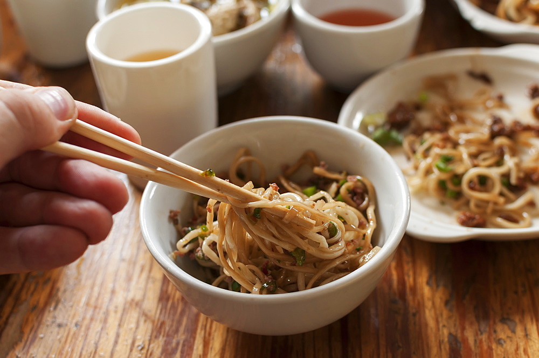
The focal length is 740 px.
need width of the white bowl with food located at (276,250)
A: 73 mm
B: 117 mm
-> B
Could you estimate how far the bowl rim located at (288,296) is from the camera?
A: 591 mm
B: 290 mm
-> B
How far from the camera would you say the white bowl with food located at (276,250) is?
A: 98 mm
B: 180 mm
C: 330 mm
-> C
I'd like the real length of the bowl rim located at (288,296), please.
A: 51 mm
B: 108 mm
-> B
